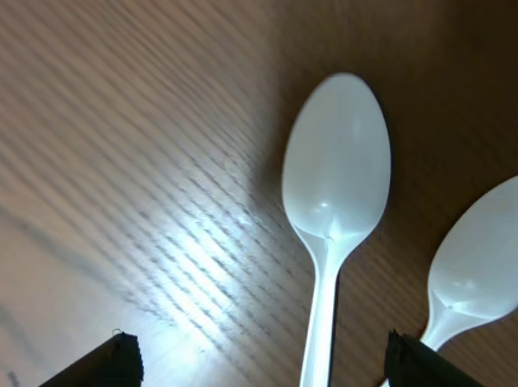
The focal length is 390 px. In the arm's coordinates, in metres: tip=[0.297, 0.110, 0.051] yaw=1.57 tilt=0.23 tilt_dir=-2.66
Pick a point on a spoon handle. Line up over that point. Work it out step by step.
Spoon handle: pixel (316, 365)
Going straight down, the gripper lands at: (273, 264)
Offset right in the picture ≈ 0.019 m
Offset up in the picture ≈ -0.045 m
Picture right, in the arm's axes = (cos(yaw), sin(yaw)) = (cos(1.57), sin(1.57)) = (0.001, 1.000)
Picture up, in the arm's axes = (-sin(yaw), cos(yaw)) = (-1.000, 0.001)
Move = offset right · picture right + offset up · picture up = 0.019 · (0.001, 1.000) + (-0.045) · (-1.000, 0.001) = (0.045, 0.019) m
Target = tip + move = (0.297, 0.110) + (0.045, 0.019) = (0.342, 0.129) m
Length of the move = √(0.045² + 0.019²) = 0.049 m
Lined up to begin with (within 0.02 m)? 0.049 ≥ 0.02, so no
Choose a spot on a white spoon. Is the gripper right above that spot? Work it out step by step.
White spoon: pixel (495, 252)
Going straight down, the gripper lands at: (273, 264)
Offset right in the picture ≈ 0.081 m
Offset up in the picture ≈ 0.009 m
Picture right, in the arm's axes = (cos(yaw), sin(yaw)) = (cos(1.57), sin(1.57)) = (0.001, 1.000)
Picture up, in the arm's axes = (-sin(yaw), cos(yaw)) = (-1.000, 0.001)
Move = offset right · picture right + offset up · picture up = 0.081 · (0.001, 1.000) + 0.009 · (-1.000, 0.001) = (-0.009, 0.081) m
Target = tip + move = (0.297, 0.110) + (-0.009, 0.081) = (0.288, 0.191) m
Length of the move = √((-0.009)² + 0.081²) = 0.081 m
Lined up (within 0.02 m)? 0.081 ≥ 0.02, so no
